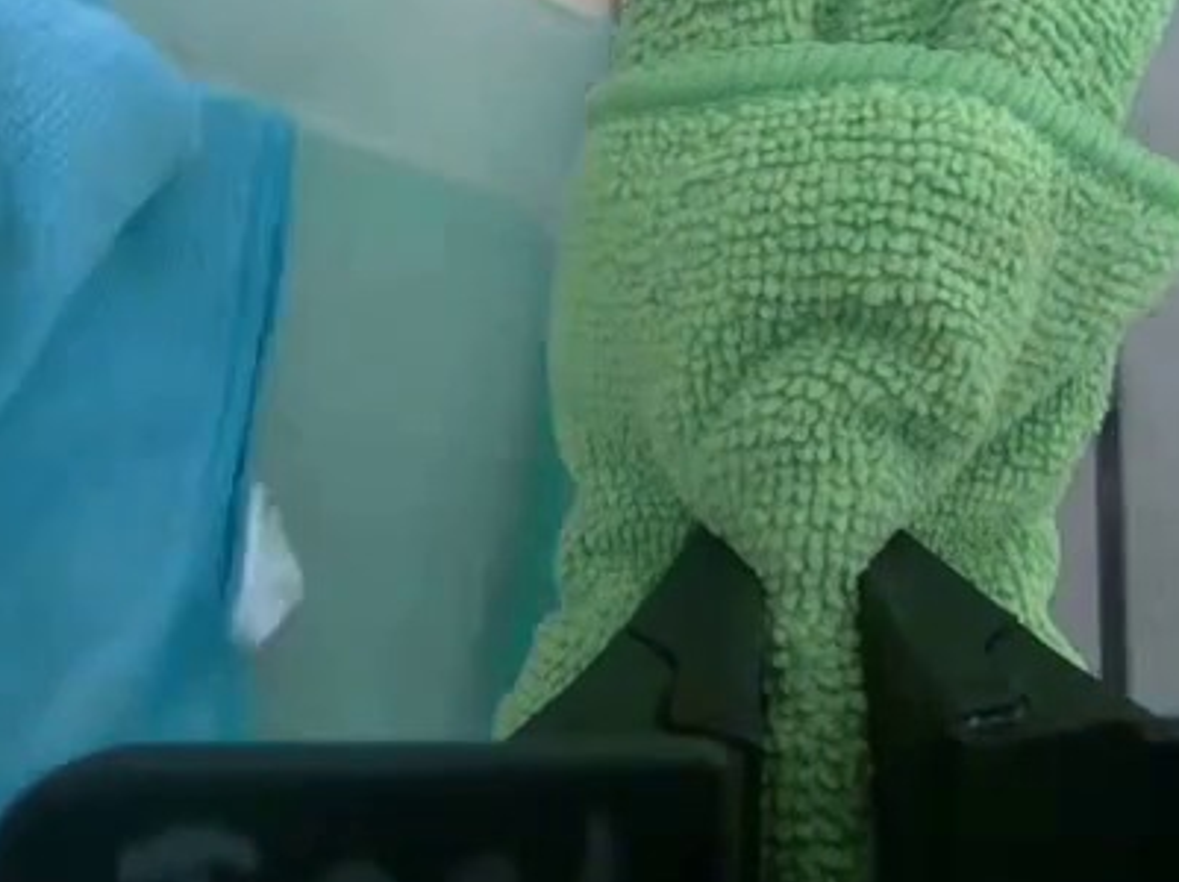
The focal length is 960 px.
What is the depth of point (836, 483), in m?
0.088
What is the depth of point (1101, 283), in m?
0.108
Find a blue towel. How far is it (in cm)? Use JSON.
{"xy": [16, 201], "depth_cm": 15.5}
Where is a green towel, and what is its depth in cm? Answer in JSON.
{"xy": [877, 233], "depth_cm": 9.2}
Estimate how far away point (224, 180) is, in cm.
19.5
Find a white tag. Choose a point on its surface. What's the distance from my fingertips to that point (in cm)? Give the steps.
Where the fingertips would meet: at (775, 544), depth ≈ 10.9 cm
White tag: at (271, 595), depth ≈ 19.6 cm
Forward = object depth − fingertip depth = 19.6 − 10.9 = 8.7 cm
Right of the fingertips ≈ -9.5 cm
Down from the fingertips ≈ 2.6 cm
Total distance = √(forward² + right² + down²) = √(8.7² + (-9.5)² + 2.6²) = 13.1 cm
